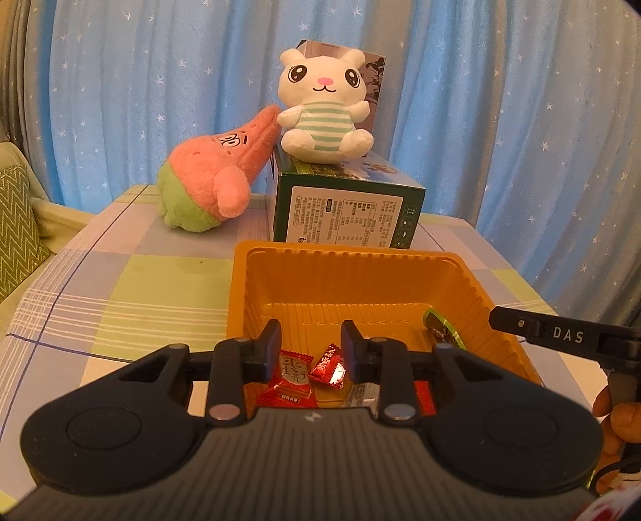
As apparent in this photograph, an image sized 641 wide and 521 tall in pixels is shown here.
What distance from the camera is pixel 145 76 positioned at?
0.633 meters

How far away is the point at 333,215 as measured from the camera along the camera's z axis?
385mm

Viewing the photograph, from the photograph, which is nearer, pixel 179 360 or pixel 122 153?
pixel 179 360

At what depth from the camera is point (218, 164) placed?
1.325ft

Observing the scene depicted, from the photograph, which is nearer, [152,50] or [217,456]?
[217,456]

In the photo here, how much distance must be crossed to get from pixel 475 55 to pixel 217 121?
2.180ft

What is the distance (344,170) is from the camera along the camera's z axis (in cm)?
38.5

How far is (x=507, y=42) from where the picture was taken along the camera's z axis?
472 millimetres

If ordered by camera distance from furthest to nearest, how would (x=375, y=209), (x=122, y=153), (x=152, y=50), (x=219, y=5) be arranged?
(x=122, y=153)
(x=152, y=50)
(x=219, y=5)
(x=375, y=209)

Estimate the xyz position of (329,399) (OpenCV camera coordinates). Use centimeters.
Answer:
(1.5, 12.9, 24.2)

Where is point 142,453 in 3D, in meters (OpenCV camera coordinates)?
(-0.033, 0.039, 0.041)

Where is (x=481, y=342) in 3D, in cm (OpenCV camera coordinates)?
(18.4, 9.7, 27.8)

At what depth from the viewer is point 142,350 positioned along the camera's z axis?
9.74 inches

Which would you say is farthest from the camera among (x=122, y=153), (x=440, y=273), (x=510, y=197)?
(x=122, y=153)

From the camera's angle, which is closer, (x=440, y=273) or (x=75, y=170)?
(x=440, y=273)

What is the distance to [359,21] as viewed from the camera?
0.525 meters

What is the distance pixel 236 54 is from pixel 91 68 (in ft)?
1.782

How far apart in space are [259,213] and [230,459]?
0.496 meters

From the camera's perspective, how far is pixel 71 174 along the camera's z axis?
0.834m

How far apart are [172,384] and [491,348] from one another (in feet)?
1.004

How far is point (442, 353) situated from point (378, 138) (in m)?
0.596

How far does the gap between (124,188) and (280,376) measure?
3.058 ft

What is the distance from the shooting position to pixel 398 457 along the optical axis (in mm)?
45
